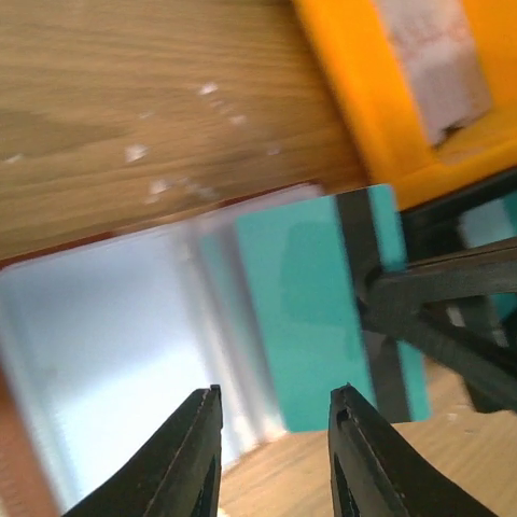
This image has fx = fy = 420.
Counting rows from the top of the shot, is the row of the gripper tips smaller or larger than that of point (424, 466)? Smaller.
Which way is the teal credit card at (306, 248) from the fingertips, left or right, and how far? Right: 1.1cm.
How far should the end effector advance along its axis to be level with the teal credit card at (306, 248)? 6.1cm.
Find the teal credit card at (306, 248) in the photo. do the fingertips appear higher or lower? Lower.
